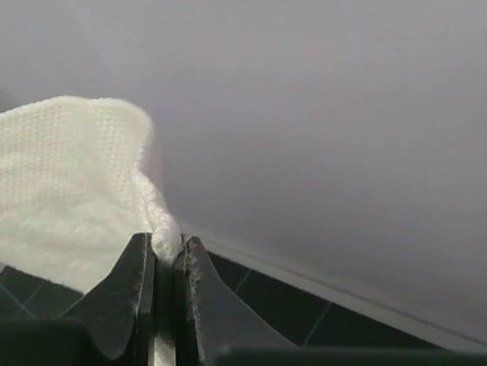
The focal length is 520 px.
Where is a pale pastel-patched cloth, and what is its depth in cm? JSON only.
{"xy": [44, 188], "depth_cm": 27.3}
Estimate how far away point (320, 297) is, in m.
0.503
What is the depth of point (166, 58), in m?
0.353
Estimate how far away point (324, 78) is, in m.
0.272
